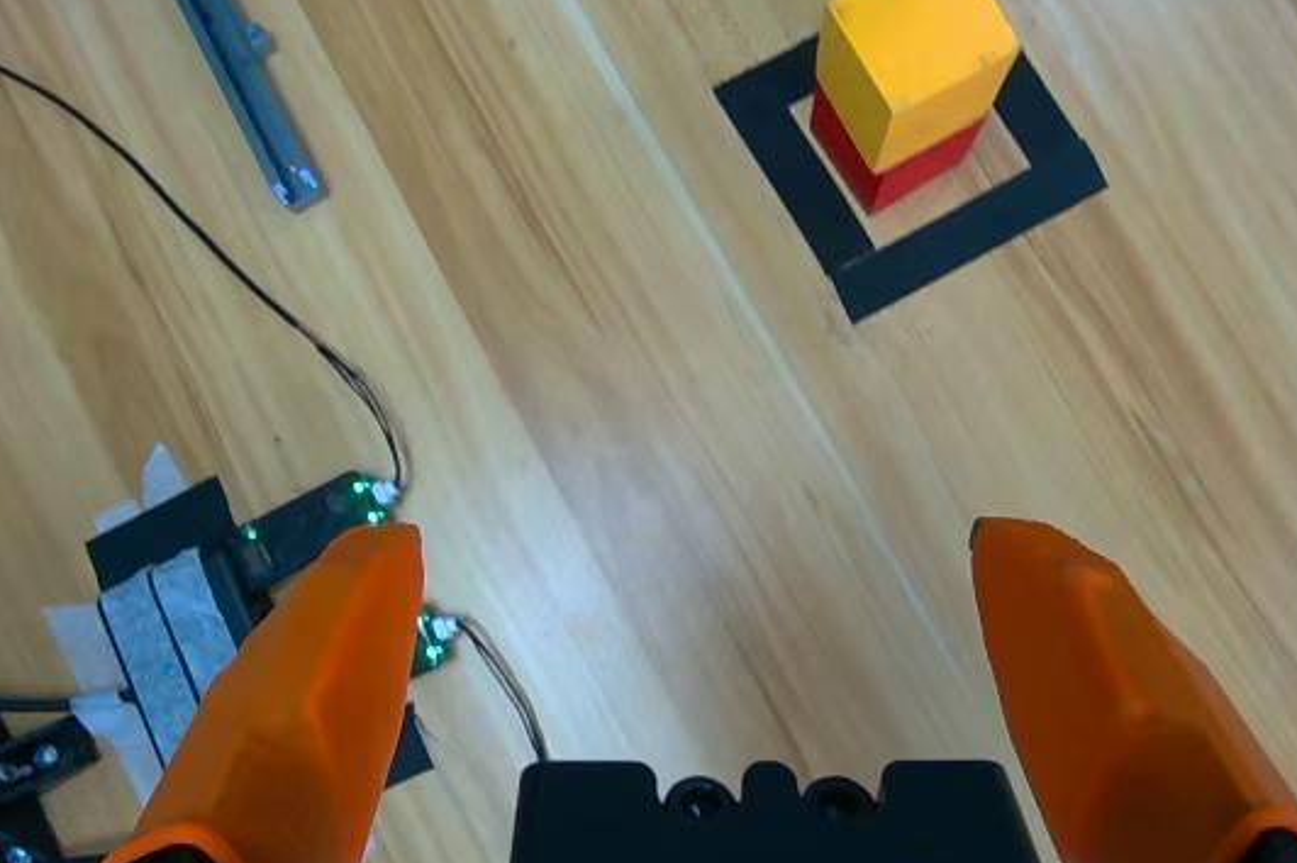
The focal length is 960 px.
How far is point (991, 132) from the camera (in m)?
0.338
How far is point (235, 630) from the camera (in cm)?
32.4
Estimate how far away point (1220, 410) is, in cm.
32.5
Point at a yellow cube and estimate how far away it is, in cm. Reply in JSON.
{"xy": [917, 42], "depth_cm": 26.2}
